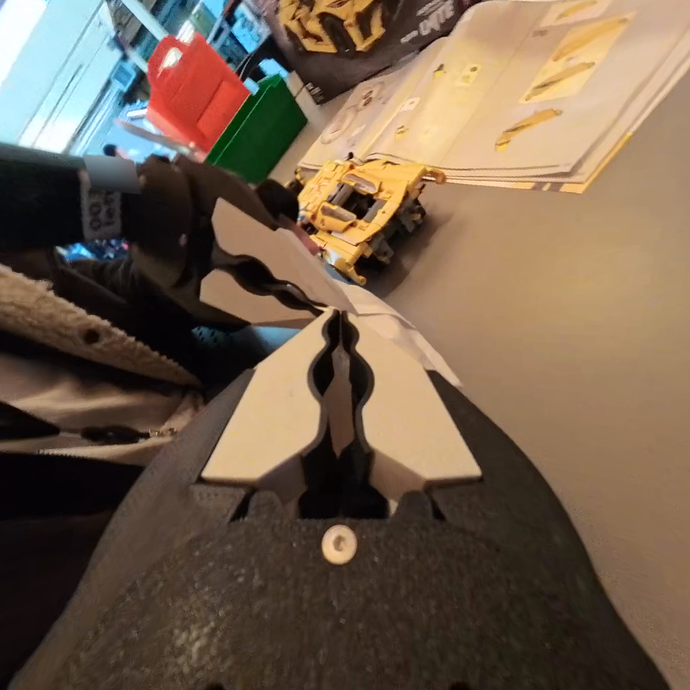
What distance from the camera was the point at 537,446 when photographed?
0.513 feet

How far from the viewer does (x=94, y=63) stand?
440.5 cm

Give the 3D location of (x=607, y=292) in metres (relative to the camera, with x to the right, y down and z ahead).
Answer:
(0.150, -0.030, 0.166)

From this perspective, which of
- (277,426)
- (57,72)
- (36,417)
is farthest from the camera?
(57,72)

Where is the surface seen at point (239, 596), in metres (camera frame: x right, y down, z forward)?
(-0.016, 0.038, 0.044)

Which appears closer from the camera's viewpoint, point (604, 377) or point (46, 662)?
point (46, 662)

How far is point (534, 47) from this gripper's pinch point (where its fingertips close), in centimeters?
35.3

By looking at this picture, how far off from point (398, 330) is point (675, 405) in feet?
0.42

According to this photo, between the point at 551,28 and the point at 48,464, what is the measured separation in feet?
1.87

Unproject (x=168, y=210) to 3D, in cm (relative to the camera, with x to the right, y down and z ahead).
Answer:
(-10.5, -8.0, 17.2)

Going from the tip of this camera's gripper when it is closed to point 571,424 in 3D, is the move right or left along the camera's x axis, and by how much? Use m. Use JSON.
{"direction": "right", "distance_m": 0.119}

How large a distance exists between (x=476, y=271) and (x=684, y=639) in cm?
20.6

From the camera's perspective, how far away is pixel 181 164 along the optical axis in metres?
0.16

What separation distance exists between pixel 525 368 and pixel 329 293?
0.415 feet

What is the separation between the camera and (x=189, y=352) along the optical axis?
411 mm

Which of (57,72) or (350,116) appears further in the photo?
(57,72)

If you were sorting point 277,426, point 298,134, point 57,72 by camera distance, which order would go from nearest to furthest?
point 277,426
point 298,134
point 57,72

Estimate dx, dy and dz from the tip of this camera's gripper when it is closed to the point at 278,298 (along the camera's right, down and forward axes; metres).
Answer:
(-0.037, -0.012, 0.014)

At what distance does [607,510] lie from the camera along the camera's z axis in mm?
131

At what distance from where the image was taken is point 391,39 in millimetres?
467

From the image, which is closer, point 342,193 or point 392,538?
point 392,538

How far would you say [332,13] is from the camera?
1.585 ft

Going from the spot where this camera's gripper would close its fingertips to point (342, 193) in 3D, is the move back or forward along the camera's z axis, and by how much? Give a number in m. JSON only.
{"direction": "forward", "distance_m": 0.136}

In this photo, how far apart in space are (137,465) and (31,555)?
7.4cm

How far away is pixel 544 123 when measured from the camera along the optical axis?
24.4cm

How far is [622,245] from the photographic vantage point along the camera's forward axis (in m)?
0.17
